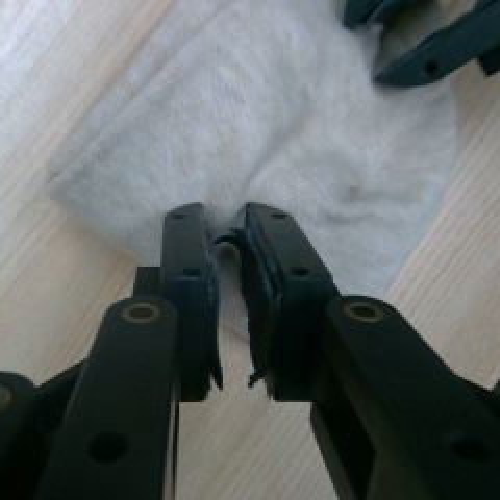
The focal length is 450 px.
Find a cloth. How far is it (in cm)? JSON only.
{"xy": [244, 115], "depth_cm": 9.7}
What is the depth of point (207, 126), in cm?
9.6
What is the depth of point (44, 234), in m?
0.122
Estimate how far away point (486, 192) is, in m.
0.133
